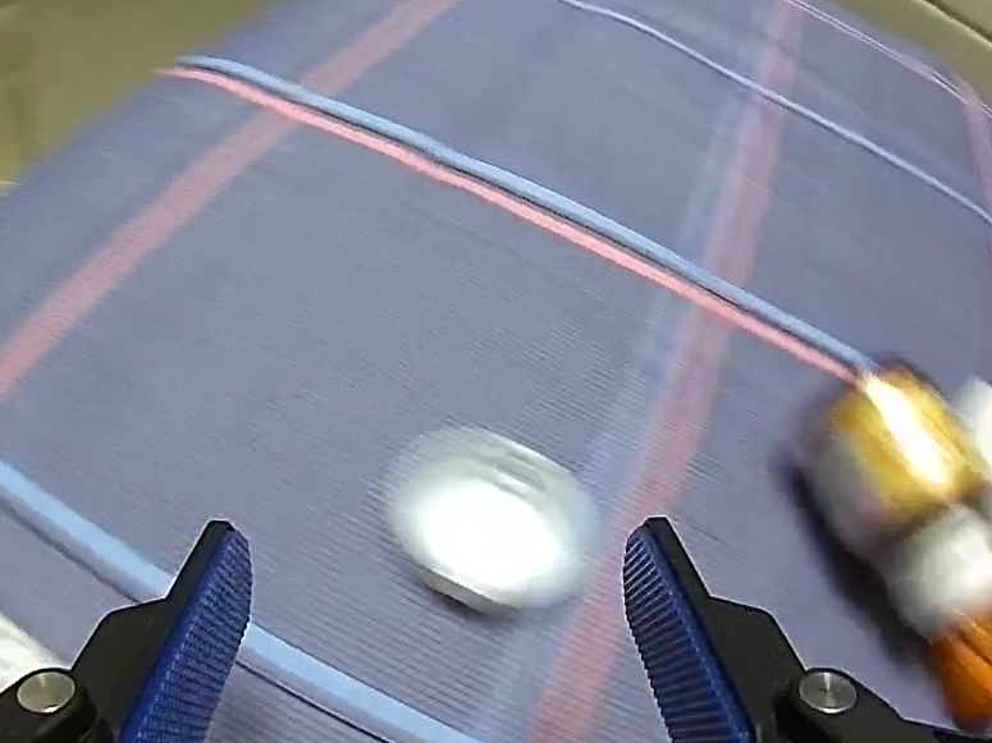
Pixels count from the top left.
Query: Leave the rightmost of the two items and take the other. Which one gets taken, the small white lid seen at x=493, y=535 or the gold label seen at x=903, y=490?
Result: the small white lid
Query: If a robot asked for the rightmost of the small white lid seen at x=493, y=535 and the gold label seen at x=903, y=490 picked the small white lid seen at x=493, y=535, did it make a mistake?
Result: yes
